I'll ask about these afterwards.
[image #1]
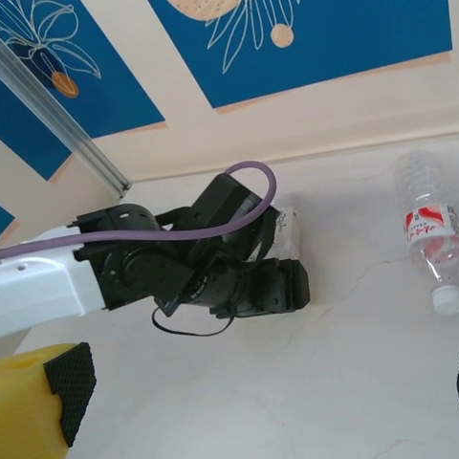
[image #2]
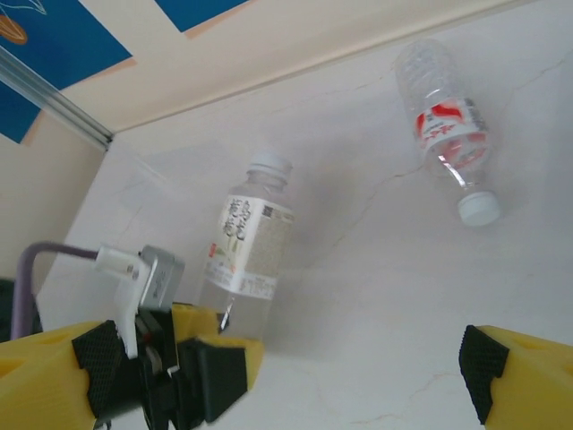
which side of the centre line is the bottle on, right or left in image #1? right
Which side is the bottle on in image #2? right
